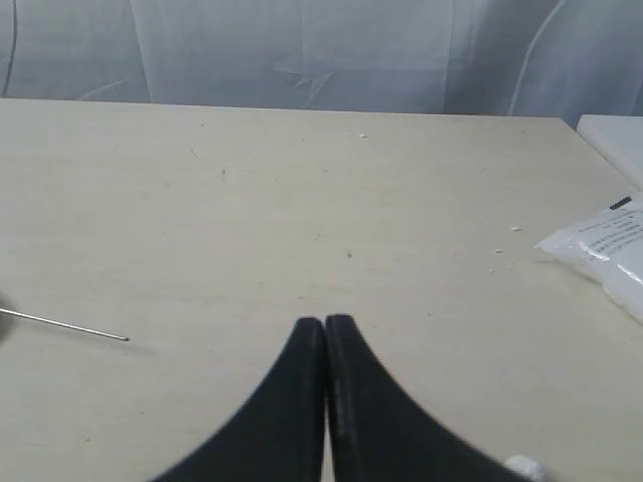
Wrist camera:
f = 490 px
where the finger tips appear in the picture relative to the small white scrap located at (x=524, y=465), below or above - Above
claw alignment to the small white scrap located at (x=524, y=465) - Right: 10.9 cm / down: 14.2 cm
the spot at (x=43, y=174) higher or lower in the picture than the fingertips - Higher
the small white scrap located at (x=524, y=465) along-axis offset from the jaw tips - 10.2 cm
